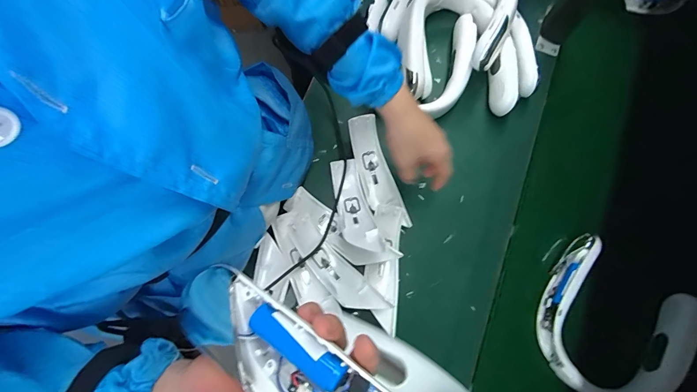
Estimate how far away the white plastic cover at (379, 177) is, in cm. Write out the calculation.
Edge pixels: (366, 114), (404, 226)
Actual size: about 18.4 cm
Size in pixels = sqrt((404 - 366)^2 + (226 - 114)^2) = 118 px
Focal length: about 350 px
Depth = focal length * actual size / size in pixels = 350 * 18.4 / 118 = 54.6 cm
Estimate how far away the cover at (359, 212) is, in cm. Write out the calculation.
Edge pixels: (334, 161), (373, 252)
Actual size: about 14.6 cm
Size in pixels = sqrt((373 - 334)^2 + (252 - 161)^2) = 99 px
Depth = focal length * actual size / size in pixels = 350 * 14.6 / 99 = 51.6 cm
